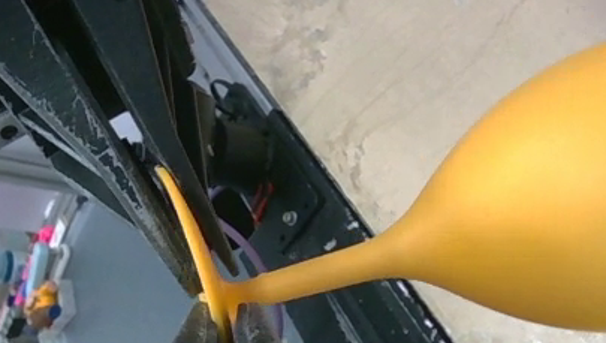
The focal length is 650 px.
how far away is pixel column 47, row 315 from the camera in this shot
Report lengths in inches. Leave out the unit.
35.5
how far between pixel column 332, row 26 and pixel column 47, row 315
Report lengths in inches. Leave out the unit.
23.4
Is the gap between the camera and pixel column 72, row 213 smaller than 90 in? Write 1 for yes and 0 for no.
1
